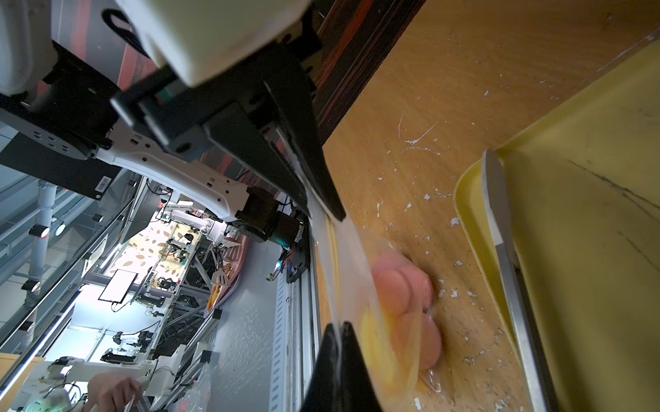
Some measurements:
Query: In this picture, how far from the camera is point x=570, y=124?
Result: 181 mm.
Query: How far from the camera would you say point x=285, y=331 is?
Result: 398 mm.
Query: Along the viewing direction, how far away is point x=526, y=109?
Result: 219 mm.
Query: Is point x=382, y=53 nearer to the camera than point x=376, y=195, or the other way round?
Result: Point x=376, y=195.
